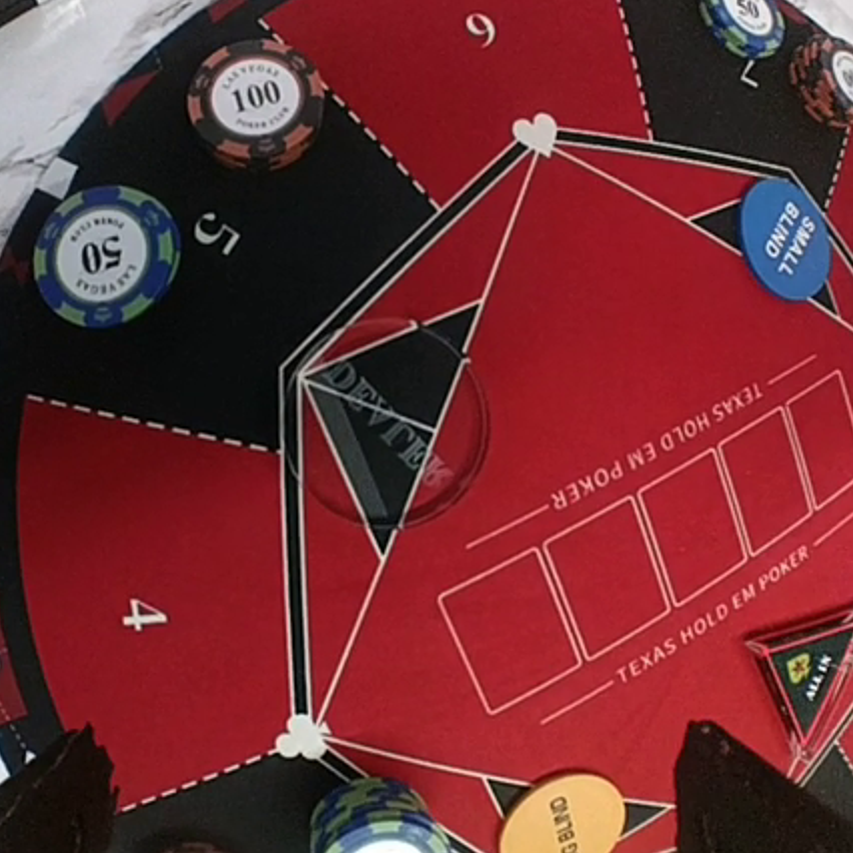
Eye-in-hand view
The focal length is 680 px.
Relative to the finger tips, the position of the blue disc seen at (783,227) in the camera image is higher.
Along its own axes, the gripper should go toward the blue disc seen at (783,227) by 151 mm to the right and 63 mm up.
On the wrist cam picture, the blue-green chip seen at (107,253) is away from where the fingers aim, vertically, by 58 mm up.
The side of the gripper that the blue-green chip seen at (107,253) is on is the left.
